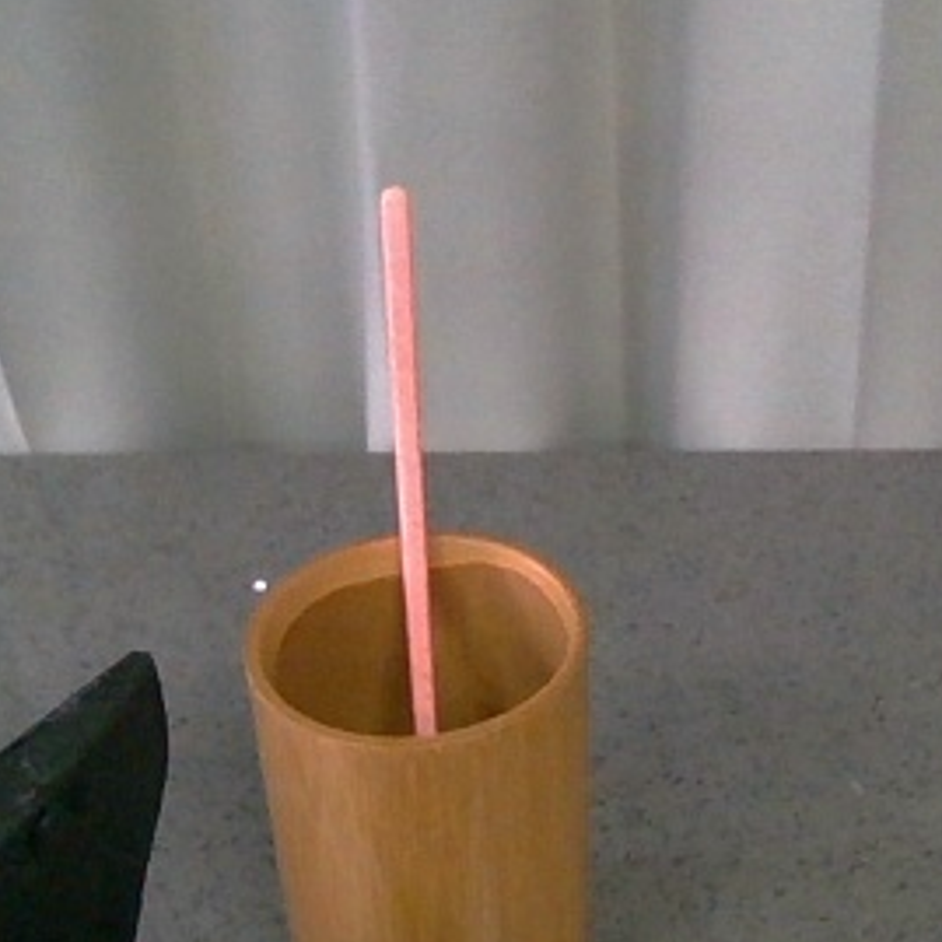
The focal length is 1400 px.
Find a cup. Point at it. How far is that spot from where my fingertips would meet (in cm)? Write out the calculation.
Where the fingertips would meet: at (707, 696), depth ≈ 10.0 cm
Cup: at (428, 852), depth ≈ 32.2 cm
Ahead = object depth - fingertip depth = 32.2 - 10.0 = 22.2 cm
Right of the fingertips ≈ -4.7 cm
Down from the fingertips ≈ 8.6 cm
Straight-line distance = √(ahead² + right² + down²) = √(22.2² + (-4.7)² + 8.6²) = 24.3 cm
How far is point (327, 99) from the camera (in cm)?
59.7
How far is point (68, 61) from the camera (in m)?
0.56
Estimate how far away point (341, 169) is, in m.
0.61
